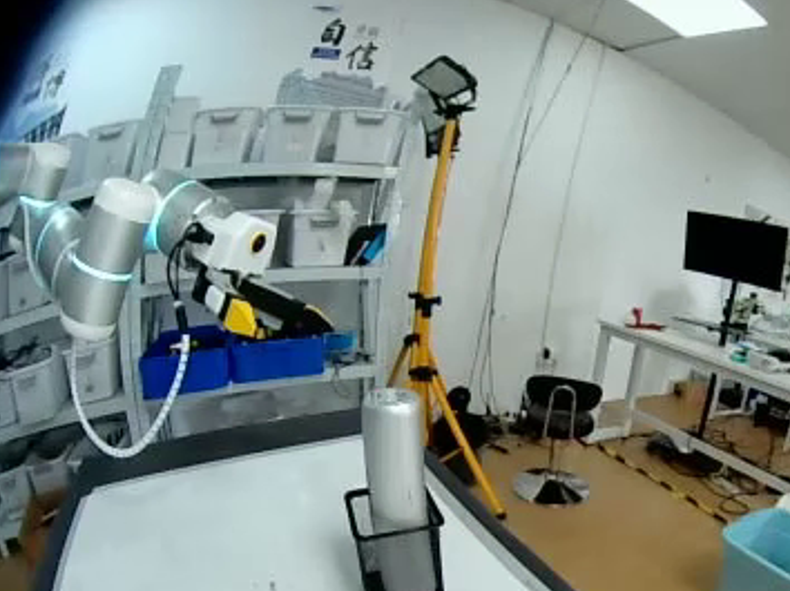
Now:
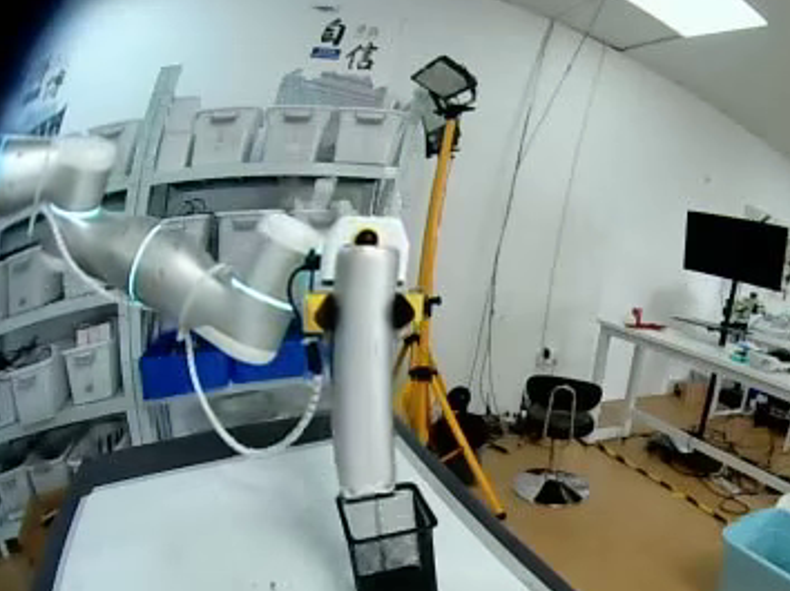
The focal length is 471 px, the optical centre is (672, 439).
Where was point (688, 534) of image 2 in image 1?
[688, 534]
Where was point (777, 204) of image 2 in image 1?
[777, 204]
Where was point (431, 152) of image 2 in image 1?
[431, 152]
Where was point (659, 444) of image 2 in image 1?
[659, 444]
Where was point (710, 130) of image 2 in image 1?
[710, 130]
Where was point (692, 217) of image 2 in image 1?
[692, 217]
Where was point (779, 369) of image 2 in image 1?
[779, 369]
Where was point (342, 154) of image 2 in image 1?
[342, 155]
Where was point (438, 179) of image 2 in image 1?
[438, 179]
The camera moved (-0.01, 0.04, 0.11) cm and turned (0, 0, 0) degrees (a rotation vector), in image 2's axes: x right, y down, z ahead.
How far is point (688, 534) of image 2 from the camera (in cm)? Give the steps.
Same point in image 1: (688, 534)
Lens distortion: small
With the camera's turn undone = (688, 534) rotated by (0, 0, 0) degrees = (688, 534)
Disparity in x = 688 − 688 = 0 px, too small to triangulate
Depth by eye ≈ 205.9 cm
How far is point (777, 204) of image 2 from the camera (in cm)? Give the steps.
Same point in image 1: (777, 204)
Lens distortion: too large to triangulate
Depth by eye ≈ 435.3 cm
